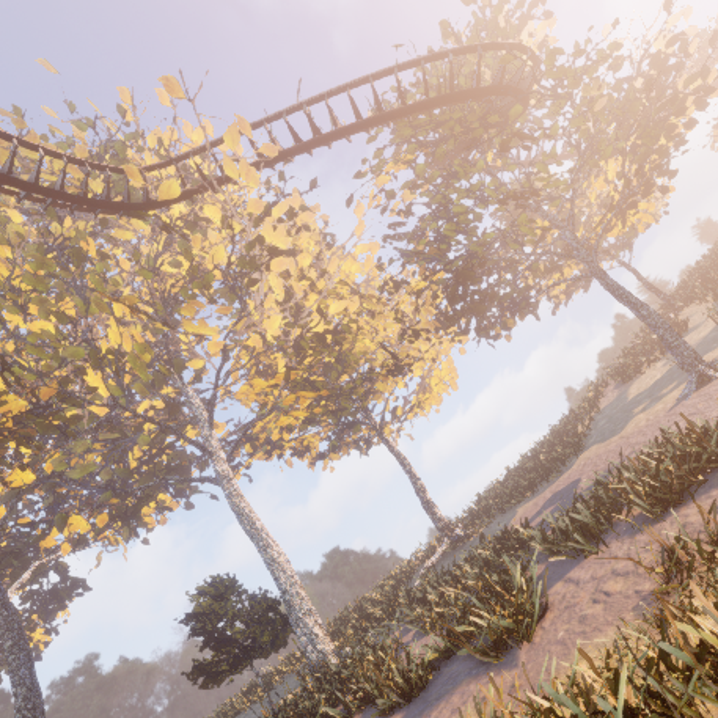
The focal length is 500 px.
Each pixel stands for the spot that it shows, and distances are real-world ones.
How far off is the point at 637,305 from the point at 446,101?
37.7ft

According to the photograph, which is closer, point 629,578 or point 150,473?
point 629,578

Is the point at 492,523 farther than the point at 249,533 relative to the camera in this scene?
Yes

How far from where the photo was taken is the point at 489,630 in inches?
384

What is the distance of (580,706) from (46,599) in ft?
138

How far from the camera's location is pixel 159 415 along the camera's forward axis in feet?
116

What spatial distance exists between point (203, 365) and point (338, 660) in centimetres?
1541

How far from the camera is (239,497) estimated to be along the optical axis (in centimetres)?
2466

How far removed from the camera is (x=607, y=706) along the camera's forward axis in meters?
5.05

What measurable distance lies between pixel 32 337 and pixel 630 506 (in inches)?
789

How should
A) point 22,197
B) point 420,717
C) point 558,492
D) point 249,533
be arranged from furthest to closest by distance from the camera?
point 249,533 > point 558,492 > point 22,197 > point 420,717

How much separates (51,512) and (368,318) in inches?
912

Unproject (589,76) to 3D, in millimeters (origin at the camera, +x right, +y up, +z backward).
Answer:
(8172, 9888, -19048)

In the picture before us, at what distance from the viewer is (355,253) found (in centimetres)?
3237

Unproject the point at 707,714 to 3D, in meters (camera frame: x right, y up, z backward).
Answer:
(3.59, -3.65, -4.85)

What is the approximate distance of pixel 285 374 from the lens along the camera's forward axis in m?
26.5

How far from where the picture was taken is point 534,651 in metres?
8.94

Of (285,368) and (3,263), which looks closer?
(3,263)

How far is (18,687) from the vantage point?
70.3 feet

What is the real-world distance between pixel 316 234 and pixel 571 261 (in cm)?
1778

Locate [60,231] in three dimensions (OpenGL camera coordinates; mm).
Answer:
(-15159, 6329, -26158)

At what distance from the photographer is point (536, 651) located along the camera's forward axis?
890 centimetres

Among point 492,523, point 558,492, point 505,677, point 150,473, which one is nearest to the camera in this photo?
point 505,677
